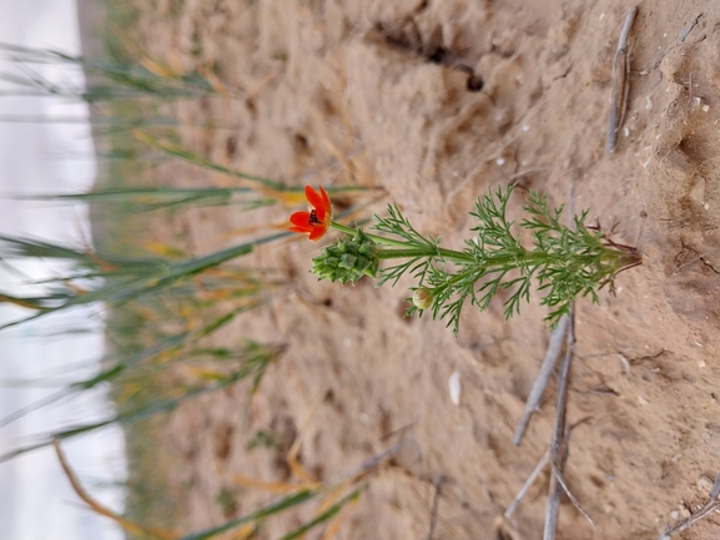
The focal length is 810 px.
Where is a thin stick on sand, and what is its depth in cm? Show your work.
Pixel: (558, 435)
Opposite edges: (548, 538), (570, 306)
Size in the image = √((570 − 548)² + (538 − 306)²) = 233 px
True size ≈ 11.3 cm
Depth = focal length × true size / size in the image = 810 × 11.3 / 233 = 39.3 cm
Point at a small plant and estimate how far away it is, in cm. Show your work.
Pixel: (478, 261)
Opposite edges: (291, 228), (640, 263)
Size in the image = √((640 − 291)² + (263 − 228)²) = 351 px
True size ≈ 13.4 cm
Depth = focal length × true size / size in the image = 810 × 13.4 / 351 = 30.9 cm
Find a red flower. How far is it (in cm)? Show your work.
Pixel: (313, 216)
Opposite edges: (310, 238), (321, 186)
Size in the image = √((321 − 310)² + (238 − 186)²) = 53 px
True size ≈ 1.8 cm
Depth = focal length × true size / size in the image = 810 × 1.8 / 53 = 27.5 cm
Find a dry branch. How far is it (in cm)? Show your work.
Pixel: (620, 82)
Opposite edges: (612, 152), (633, 8)
Size in the image = √((633 − 612)² + (152 − 8)²) = 146 px
True size ≈ 6.3 cm
Depth = focal length × true size / size in the image = 810 × 6.3 / 146 = 35.0 cm
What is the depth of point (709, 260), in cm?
31.8
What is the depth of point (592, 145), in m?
0.360
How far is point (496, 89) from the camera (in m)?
0.410
